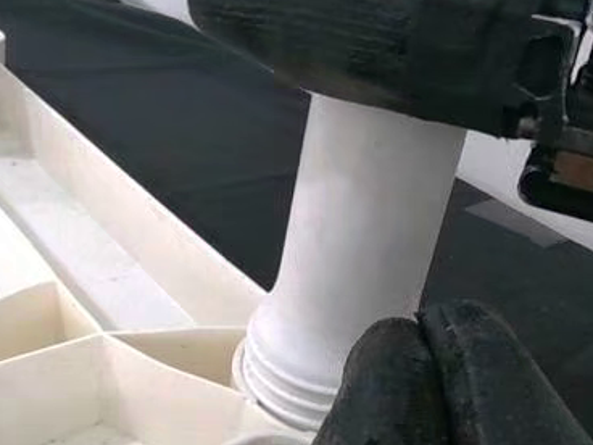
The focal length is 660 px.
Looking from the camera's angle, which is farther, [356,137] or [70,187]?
[70,187]

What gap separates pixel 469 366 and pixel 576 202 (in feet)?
0.167

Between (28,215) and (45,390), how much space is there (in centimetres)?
14.2

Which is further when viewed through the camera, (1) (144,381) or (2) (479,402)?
(1) (144,381)

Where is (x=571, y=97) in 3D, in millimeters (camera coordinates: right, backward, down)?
(42, -97, -19)

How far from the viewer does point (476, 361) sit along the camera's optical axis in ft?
0.231

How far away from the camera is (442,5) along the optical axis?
9.5 centimetres

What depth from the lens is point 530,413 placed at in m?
0.062

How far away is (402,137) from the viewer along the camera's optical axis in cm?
12.2

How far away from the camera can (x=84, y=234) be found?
283 millimetres

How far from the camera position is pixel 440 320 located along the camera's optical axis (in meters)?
0.088

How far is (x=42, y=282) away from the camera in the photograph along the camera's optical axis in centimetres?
19.4

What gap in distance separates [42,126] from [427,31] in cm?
27.4

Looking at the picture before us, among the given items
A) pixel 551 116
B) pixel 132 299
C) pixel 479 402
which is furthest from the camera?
pixel 132 299

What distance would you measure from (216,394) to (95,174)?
0.160 m

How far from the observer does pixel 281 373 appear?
6.04 inches

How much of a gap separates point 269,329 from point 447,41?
0.086 meters

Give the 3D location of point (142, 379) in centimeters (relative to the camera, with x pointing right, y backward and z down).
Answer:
(-3.9, -17.2, 4.0)

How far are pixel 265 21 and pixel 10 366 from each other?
10.6 centimetres

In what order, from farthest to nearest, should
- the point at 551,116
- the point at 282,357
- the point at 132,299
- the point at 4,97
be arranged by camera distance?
the point at 4,97, the point at 132,299, the point at 282,357, the point at 551,116

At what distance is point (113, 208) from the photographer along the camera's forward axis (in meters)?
0.282

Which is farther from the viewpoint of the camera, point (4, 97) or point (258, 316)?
point (4, 97)

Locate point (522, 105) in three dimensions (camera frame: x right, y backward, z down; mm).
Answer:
(34, -96, -18)
